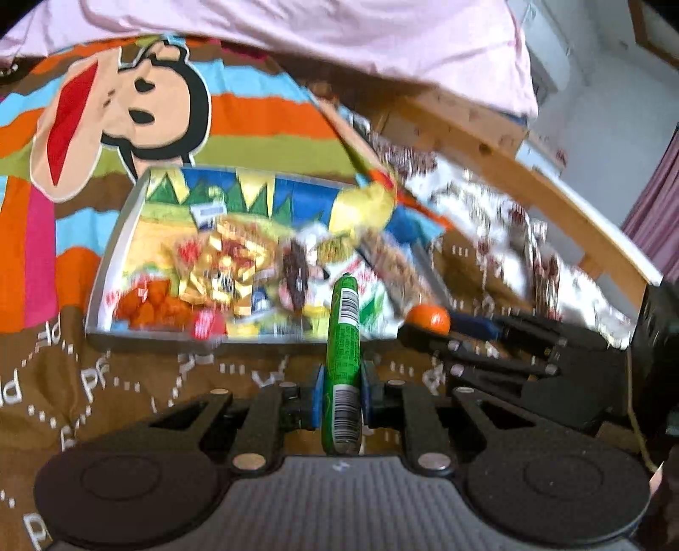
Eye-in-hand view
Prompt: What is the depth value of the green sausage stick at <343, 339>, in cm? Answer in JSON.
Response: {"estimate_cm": 14.8}

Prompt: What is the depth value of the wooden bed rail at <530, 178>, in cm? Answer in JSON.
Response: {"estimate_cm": 48.1}

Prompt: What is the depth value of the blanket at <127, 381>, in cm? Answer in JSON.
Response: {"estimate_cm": 18.4}

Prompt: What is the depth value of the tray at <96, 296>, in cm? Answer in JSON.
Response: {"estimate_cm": 20.1}

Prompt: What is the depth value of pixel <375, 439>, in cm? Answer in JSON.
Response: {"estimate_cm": 22.9}

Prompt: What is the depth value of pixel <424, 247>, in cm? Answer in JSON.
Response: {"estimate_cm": 42.2}

